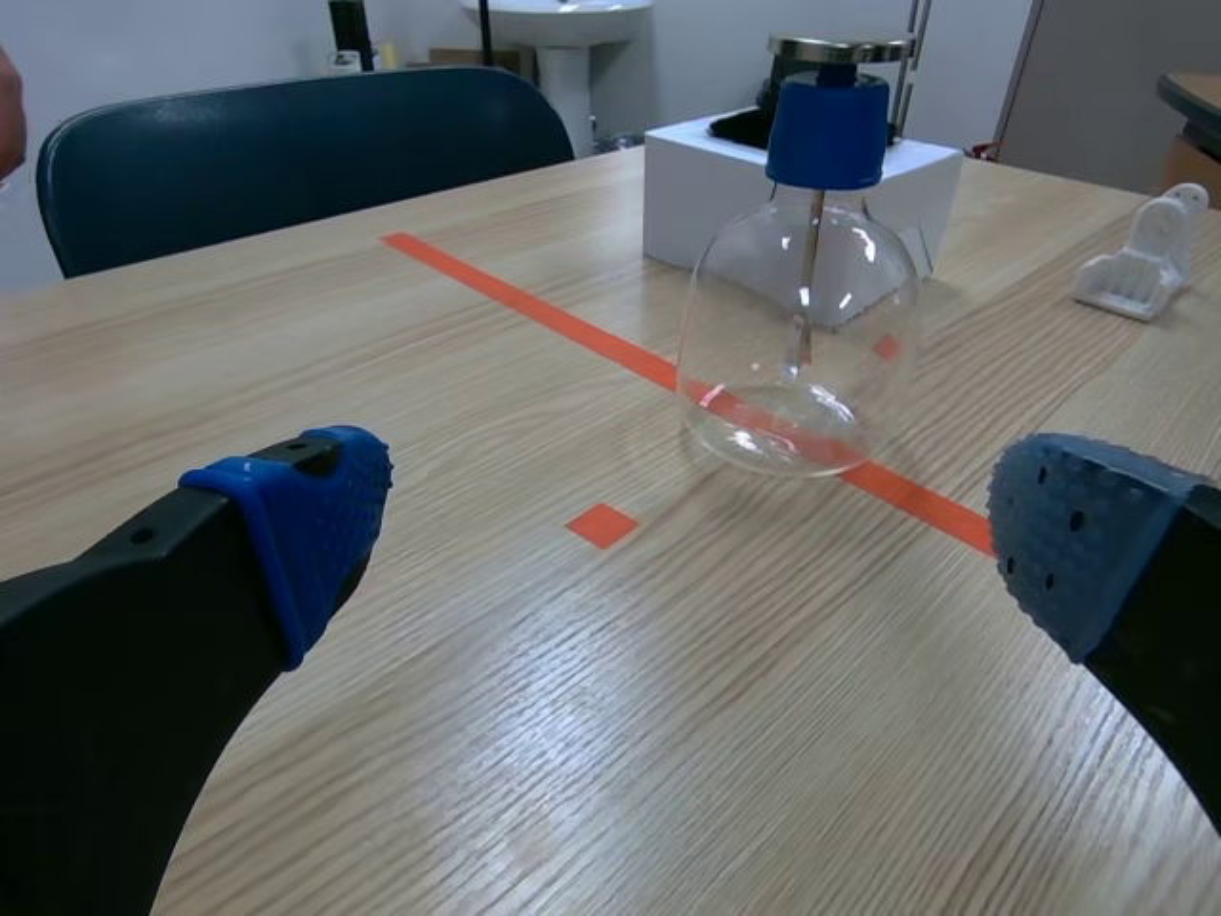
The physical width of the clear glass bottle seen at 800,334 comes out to 87 millimetres.
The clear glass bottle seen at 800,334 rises 100 millimetres from the table.
